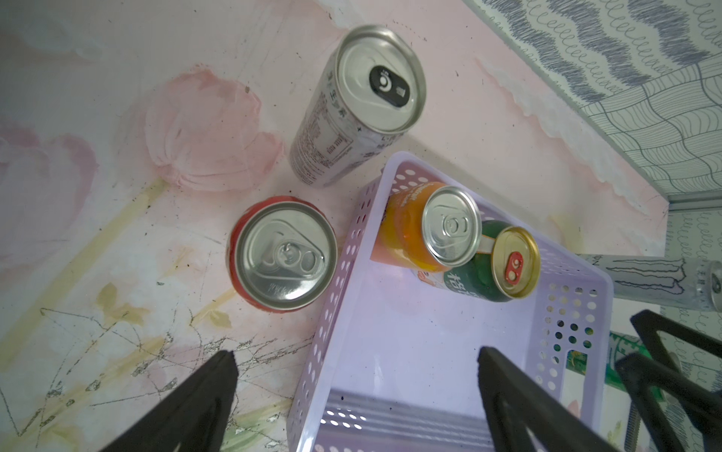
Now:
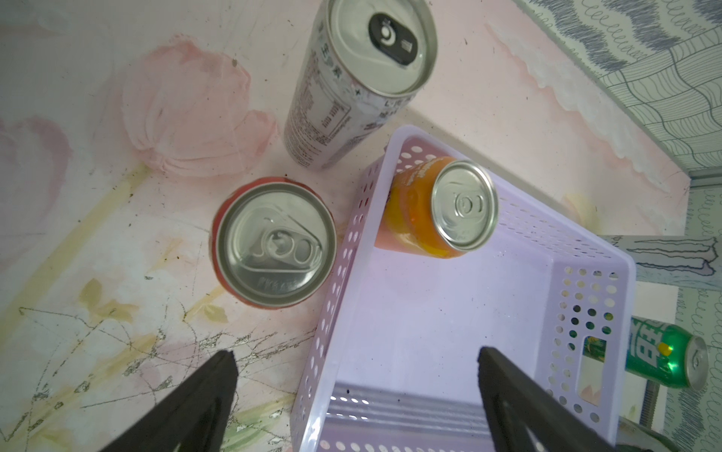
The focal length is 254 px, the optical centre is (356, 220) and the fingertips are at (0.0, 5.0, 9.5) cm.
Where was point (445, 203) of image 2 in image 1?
[434, 224]
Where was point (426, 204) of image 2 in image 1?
[418, 224]
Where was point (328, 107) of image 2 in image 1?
[333, 138]
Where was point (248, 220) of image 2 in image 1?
[262, 233]
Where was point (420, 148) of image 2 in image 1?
[414, 171]
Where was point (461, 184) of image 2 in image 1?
[448, 207]
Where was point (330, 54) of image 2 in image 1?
[337, 98]
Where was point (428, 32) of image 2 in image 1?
[419, 81]
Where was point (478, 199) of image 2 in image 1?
[463, 221]
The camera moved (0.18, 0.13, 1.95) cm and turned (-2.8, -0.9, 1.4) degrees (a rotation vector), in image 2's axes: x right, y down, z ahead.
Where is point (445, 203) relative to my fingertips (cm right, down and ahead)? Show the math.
In image 1: (434, 224)
Lens distortion: small
With the camera's turn undone = (434, 224) rotated by (2.8, 0.9, -1.4) degrees = (438, 210)
Shift in x = 438 - 445 = -7 px, too small to triangulate
Depth ≈ 15.6 cm
Right of the camera = (x - centre x) * depth / focal length = (445 - 356) * 15.6 / 254 = 5.5 cm
Down from the camera = (y - centre y) * depth / focal length = (203 - 220) * 15.6 / 254 = -1.0 cm
Offset = (right, down, depth) - fingertips = (5.5, -1.0, 15.6) - (0.0, 5.0, 9.5) = (5.5, -6.0, 6.1) cm
Would closing now pinch that exact spot? no
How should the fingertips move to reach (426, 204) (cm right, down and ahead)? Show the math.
In image 1: (418, 224)
Lens distortion: small
With the camera's turn undone = (418, 224) rotated by (2.8, 0.9, -1.4) degrees = (422, 210)
Shift in y = 210 - 204 = 6 px, too small to triangulate
Depth ≈ 15.3 cm
Right of the camera = (x - centre x) * depth / focal length = (426 - 356) * 15.3 / 254 = 4.2 cm
Down from the camera = (y - centre y) * depth / focal length = (204 - 220) * 15.3 / 254 = -1.0 cm
Offset = (right, down, depth) - fingertips = (4.2, -1.0, 15.3) - (0.0, 5.0, 9.5) = (4.2, -6.0, 5.8) cm
Would closing now pinch that exact spot? no
